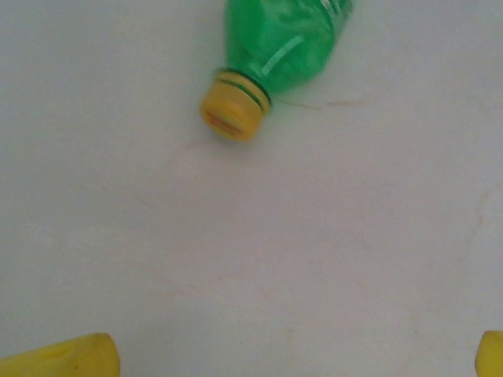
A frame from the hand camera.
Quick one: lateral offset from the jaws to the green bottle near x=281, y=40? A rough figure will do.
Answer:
left: 7 millimeters
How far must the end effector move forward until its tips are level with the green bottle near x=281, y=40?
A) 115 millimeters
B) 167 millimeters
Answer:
A
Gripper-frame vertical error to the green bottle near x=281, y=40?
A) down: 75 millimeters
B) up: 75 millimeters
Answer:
B
